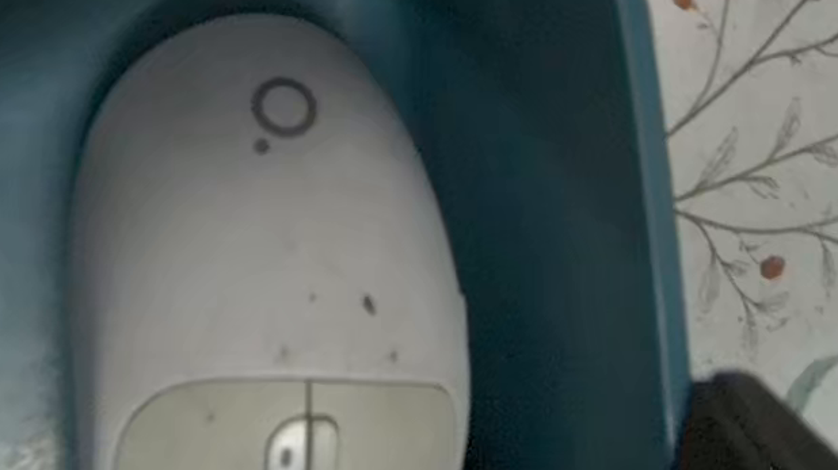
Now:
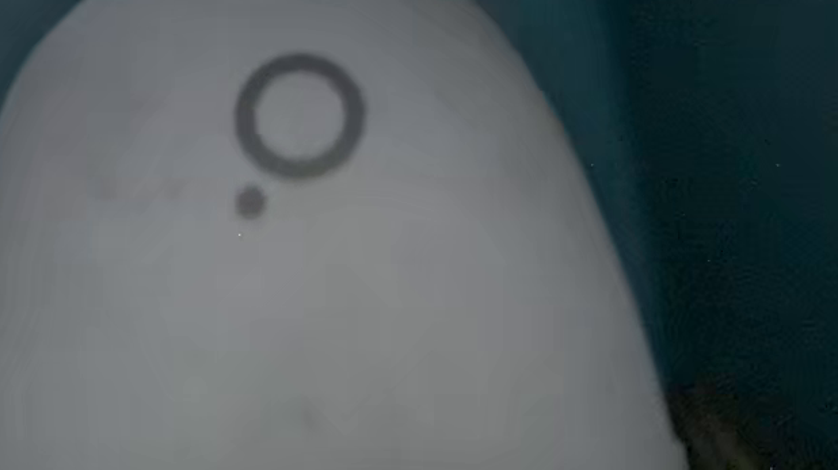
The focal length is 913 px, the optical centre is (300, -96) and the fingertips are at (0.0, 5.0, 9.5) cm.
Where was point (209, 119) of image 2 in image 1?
[238, 105]
